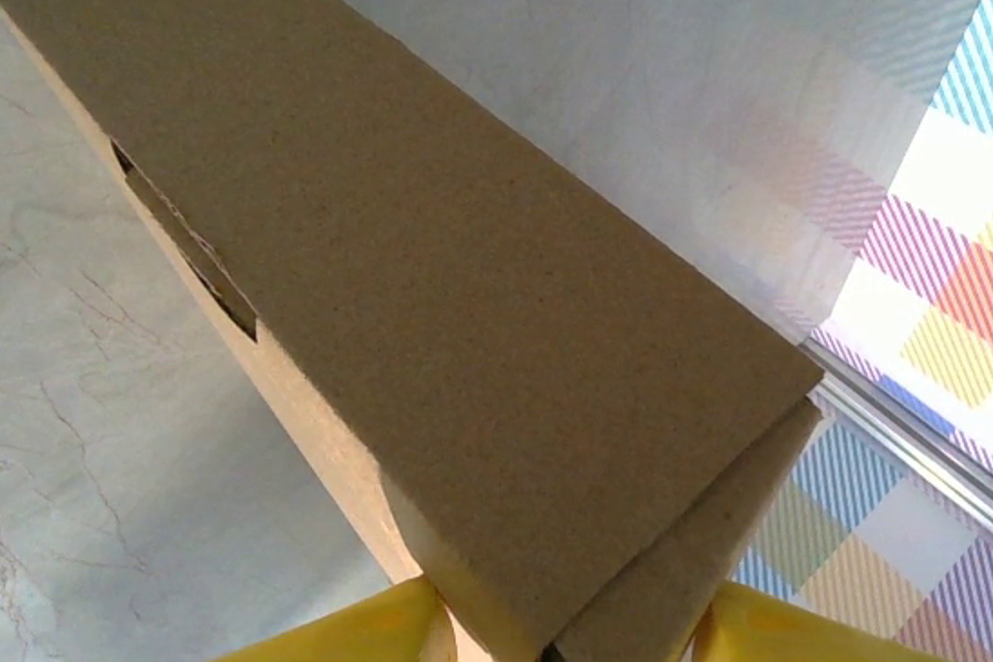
gripper to the paper box at (451, 332): go left or go right? left
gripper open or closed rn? Partly open, around a box
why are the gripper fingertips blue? They aren't blue, they're yellow.
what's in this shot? A brown cardboard box up close between two yellow gripper fingers, with a grey marbled surface on the left and a colourful checked pattern on the right.
